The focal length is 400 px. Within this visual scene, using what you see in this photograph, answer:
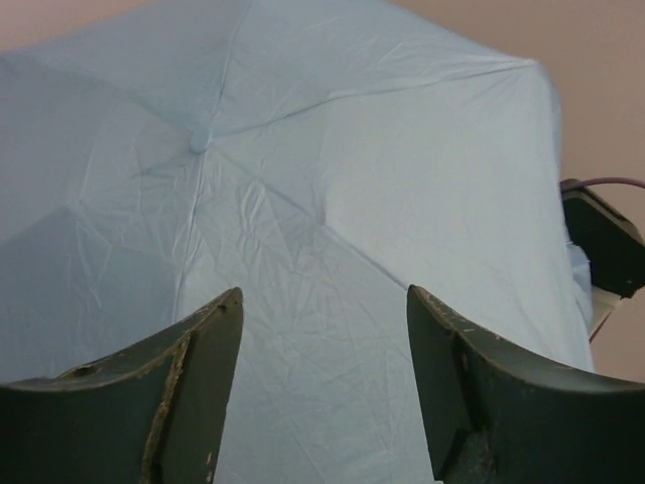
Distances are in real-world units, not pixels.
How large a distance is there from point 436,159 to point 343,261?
0.13 meters

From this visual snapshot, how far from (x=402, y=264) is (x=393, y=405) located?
10.0 cm

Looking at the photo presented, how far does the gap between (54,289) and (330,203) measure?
0.20 metres

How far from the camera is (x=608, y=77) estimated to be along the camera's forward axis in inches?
23.10

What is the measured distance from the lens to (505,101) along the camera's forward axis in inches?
14.92

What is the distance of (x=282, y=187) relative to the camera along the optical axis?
294 millimetres

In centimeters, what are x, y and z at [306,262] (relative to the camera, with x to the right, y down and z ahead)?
(-1.5, 1.4, 28.2)

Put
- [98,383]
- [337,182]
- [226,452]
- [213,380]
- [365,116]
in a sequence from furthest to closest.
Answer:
[365,116]
[337,182]
[226,452]
[213,380]
[98,383]

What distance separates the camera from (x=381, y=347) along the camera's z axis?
0.917ft

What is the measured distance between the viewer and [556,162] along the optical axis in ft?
1.32

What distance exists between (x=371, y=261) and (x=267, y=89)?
17.0cm

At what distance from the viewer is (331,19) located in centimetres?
40.7

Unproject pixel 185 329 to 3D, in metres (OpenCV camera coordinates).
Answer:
(-0.036, 0.022, 0.100)

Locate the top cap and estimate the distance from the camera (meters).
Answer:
(199,139), 0.302 meters

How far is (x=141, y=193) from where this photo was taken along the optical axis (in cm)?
29.1

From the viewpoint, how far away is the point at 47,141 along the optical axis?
12.28 inches

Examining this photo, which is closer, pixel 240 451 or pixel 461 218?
pixel 240 451

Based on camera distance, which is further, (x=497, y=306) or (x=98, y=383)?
(x=497, y=306)
